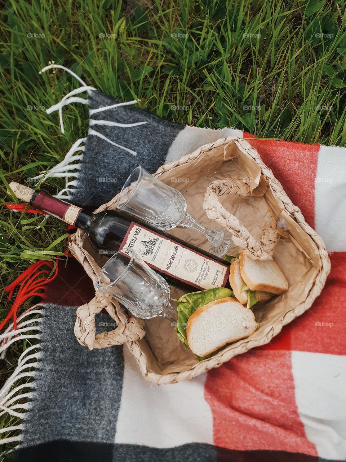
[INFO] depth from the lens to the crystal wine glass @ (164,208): 688 millimeters
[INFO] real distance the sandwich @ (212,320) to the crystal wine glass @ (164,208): 165 millimeters
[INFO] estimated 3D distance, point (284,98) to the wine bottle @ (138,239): 367 millimeters
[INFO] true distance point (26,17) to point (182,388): 663 millimeters
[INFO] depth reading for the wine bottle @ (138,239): 664 millimeters
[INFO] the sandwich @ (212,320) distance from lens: 675 millimeters
